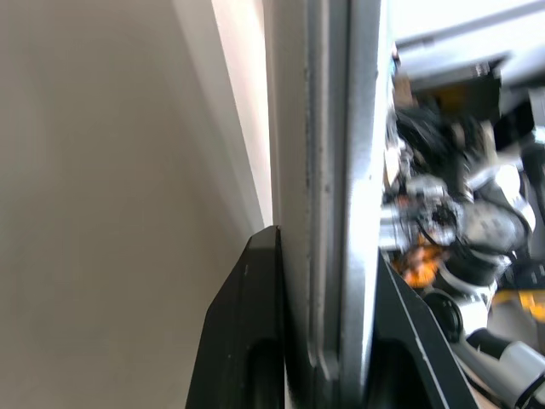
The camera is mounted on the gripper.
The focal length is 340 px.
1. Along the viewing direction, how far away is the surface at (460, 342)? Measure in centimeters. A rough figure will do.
Around 44 centimeters
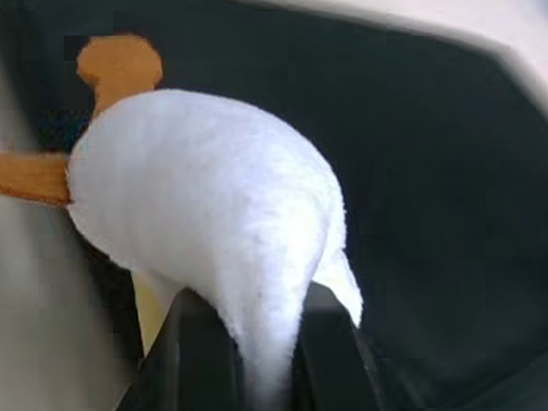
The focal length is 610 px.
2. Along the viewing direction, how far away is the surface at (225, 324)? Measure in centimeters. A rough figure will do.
Around 7 centimeters
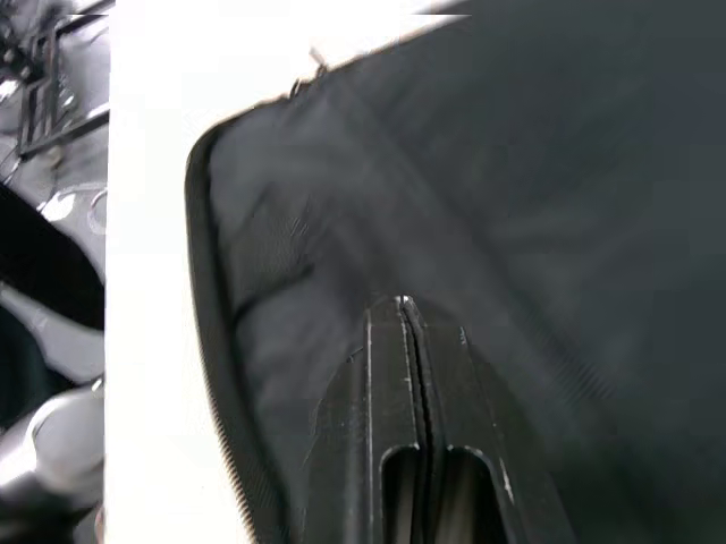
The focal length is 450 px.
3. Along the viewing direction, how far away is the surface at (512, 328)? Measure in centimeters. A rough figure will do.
Around 15 centimeters
